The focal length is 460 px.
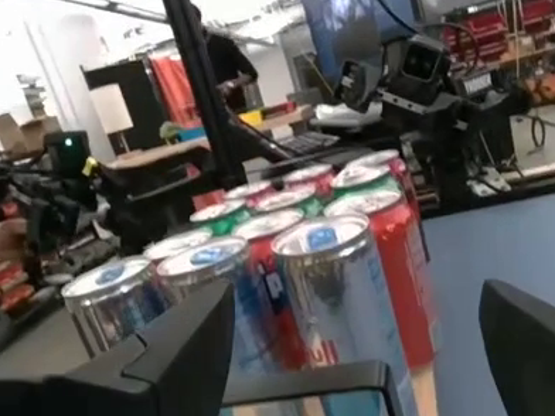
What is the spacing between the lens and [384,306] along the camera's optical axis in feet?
0.79

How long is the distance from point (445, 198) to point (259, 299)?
558 millimetres

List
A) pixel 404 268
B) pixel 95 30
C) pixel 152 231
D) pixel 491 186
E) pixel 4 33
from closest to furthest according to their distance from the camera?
pixel 404 268
pixel 491 186
pixel 152 231
pixel 4 33
pixel 95 30

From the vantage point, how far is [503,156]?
78.6 cm

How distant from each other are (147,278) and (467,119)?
57.6 cm

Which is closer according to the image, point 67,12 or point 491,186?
point 491,186

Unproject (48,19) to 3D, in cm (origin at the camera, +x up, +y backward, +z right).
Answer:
(180.6, -462.8, -217.3)

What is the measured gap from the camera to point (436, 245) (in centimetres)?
58.7

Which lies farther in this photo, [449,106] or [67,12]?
[67,12]

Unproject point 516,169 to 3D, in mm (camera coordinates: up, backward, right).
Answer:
(71, -795, 433)

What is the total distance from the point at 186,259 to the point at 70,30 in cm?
525.0

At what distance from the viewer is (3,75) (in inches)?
169.19

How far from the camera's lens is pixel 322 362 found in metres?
0.24

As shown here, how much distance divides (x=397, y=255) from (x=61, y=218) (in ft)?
2.09

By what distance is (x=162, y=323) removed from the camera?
7.9 centimetres

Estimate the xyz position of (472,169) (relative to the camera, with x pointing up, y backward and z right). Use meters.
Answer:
(0.065, -0.738, 0.325)

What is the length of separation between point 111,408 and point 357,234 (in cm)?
18.3

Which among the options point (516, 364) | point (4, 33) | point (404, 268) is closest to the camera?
point (516, 364)

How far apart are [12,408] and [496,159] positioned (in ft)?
2.79

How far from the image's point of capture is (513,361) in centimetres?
8.5

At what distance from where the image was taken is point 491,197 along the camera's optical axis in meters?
0.71

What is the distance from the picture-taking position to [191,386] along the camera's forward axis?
7.7cm
